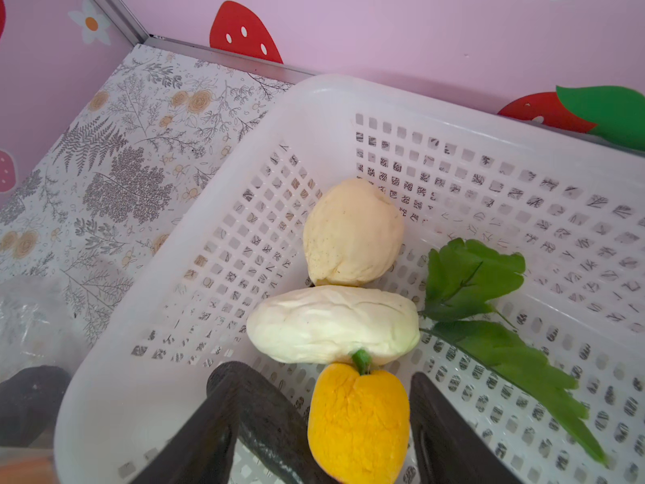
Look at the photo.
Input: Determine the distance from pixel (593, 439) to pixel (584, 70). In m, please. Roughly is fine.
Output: 0.24
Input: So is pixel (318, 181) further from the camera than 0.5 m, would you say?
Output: no
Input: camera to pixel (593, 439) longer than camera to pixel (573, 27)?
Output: no
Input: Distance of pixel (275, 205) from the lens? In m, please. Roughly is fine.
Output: 0.21
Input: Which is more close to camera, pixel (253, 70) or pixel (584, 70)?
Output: pixel (584, 70)
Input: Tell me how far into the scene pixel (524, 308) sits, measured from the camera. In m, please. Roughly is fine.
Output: 0.20
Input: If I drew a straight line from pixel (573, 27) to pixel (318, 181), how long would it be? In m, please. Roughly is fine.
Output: 0.21
